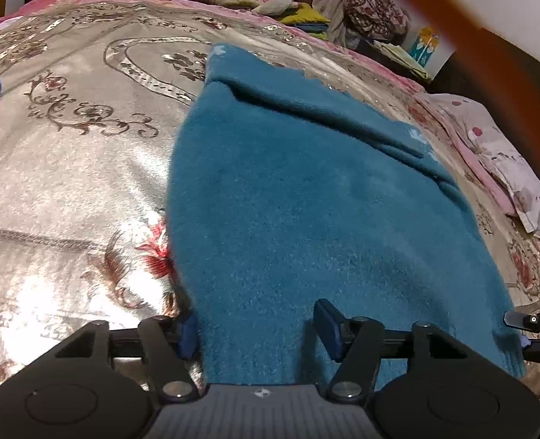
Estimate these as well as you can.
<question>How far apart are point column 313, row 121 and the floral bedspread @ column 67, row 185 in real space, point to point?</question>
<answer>My estimate is 0.275m.</answer>
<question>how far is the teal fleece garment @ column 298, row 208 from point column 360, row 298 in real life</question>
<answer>roughly 0.081m</answer>
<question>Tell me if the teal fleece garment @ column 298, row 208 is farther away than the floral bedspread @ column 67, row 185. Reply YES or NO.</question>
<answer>YES</answer>
